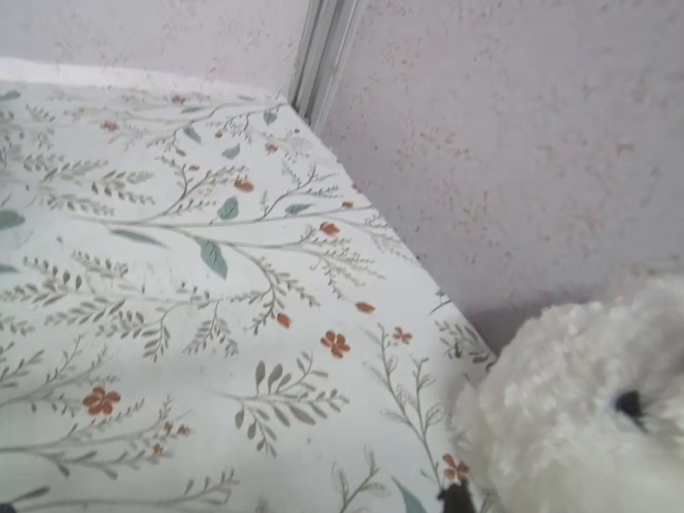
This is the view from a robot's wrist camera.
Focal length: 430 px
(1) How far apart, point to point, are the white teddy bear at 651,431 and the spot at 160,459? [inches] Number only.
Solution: 7.0
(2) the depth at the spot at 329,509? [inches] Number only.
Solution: 6.9
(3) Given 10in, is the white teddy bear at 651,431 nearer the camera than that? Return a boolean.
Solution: True
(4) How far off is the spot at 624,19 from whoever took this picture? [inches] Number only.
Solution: 11.5
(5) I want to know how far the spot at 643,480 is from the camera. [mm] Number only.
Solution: 167
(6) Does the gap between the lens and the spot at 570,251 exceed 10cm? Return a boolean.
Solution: True
